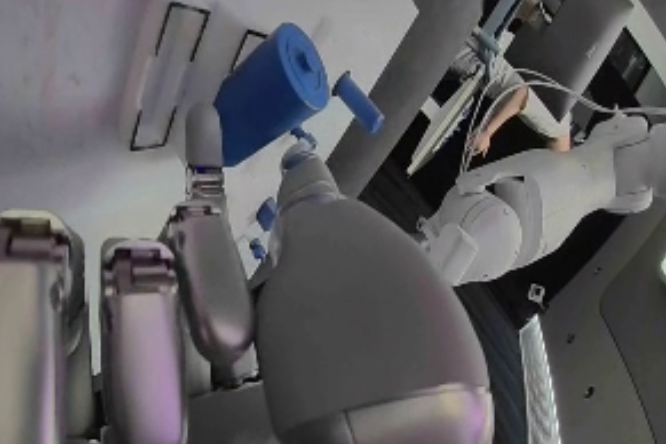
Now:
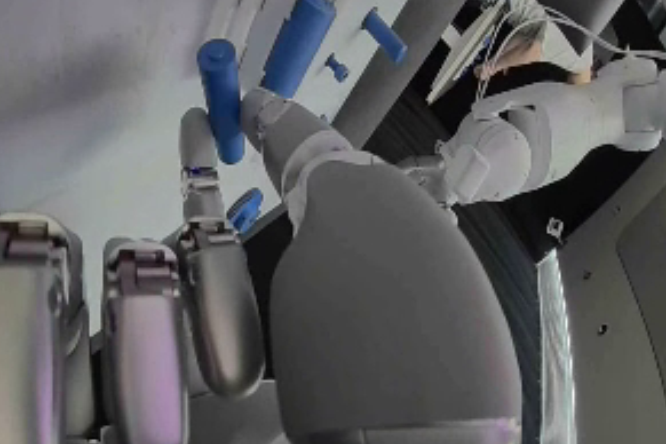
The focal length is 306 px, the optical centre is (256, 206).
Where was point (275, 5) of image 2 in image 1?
[211, 56]
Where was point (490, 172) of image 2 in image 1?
[479, 253]
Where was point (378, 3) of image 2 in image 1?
[352, 67]
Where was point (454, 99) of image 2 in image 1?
[435, 170]
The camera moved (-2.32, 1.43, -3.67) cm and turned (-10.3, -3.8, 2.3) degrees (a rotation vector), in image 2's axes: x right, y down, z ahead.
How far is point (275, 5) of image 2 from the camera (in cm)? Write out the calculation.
In image 1: (211, 56)
Lens distortion: too large to triangulate
Estimated depth ≈ 14.7 cm
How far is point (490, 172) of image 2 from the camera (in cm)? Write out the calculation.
In image 1: (479, 253)
Lens distortion: too large to triangulate
Estimated depth ≈ 31.6 cm
